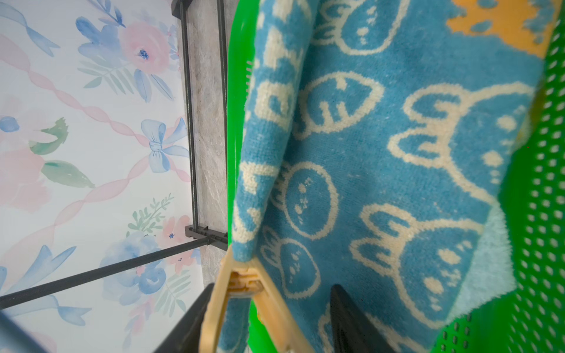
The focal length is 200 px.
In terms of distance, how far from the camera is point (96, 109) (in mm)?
482

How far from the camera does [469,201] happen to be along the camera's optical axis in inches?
3.40

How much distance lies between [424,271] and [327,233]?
0.05m

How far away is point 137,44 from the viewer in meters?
0.56

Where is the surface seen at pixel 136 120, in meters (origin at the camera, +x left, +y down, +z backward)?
(0.383, -0.150, -0.534)

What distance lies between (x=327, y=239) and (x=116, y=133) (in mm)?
598

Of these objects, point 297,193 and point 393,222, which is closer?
point 393,222

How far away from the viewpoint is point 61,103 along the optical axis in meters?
0.44

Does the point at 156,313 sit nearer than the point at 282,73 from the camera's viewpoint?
No

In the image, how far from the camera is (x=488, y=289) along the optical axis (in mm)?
106

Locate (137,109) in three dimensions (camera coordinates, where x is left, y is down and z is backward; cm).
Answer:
(38.5, -17.9, -53.9)

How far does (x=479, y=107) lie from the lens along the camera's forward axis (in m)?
0.09

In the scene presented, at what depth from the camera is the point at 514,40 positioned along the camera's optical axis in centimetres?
8.6

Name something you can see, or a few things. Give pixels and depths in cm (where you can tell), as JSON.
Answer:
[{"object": "tan clothespin", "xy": [244, 278]}, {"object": "blue bunny towel", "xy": [397, 152], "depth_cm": 10.2}]

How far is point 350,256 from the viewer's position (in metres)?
0.12

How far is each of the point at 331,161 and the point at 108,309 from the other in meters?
0.60

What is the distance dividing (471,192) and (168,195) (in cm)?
61.9

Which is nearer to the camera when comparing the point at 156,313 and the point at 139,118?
the point at 156,313
